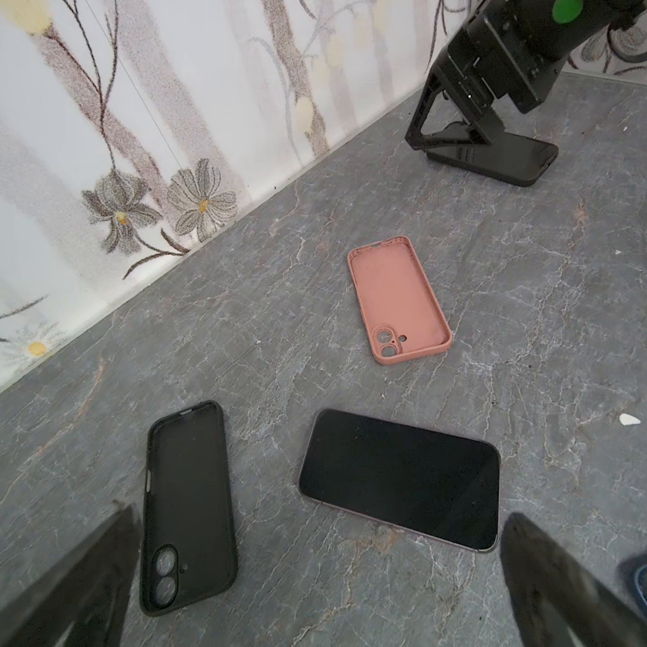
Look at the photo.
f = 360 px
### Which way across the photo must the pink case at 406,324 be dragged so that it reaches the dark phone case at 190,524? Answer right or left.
left

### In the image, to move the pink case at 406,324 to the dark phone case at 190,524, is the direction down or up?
down

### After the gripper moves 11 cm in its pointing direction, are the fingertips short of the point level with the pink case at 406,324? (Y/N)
Y.

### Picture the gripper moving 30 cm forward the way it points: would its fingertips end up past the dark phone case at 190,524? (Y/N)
Y.

